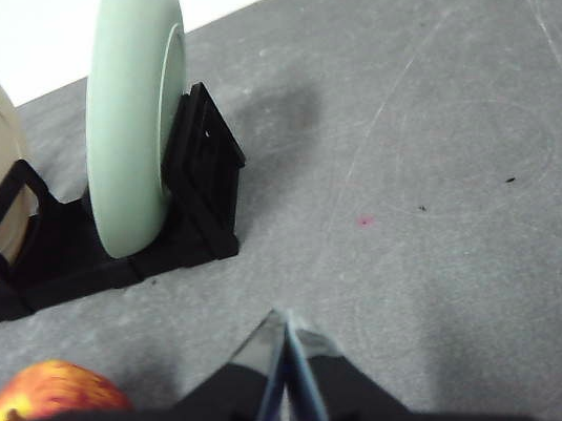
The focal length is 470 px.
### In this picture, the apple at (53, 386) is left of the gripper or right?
left

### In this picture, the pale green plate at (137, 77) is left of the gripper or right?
left

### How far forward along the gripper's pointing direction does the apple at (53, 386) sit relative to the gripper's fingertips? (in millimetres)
63 millimetres

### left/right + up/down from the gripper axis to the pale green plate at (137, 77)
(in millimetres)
75 millimetres to the left, then 57 millimetres up

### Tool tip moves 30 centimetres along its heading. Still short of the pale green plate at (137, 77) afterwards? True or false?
false

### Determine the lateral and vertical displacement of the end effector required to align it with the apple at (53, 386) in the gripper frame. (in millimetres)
107 millimetres to the left, then 75 millimetres down

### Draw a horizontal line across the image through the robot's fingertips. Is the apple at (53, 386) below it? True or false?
true

